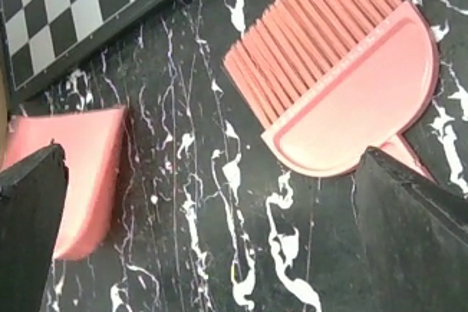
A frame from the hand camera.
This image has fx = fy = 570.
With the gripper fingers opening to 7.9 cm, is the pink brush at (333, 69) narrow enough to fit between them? no
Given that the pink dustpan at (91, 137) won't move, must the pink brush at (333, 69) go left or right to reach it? left
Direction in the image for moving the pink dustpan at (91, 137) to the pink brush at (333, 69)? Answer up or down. up
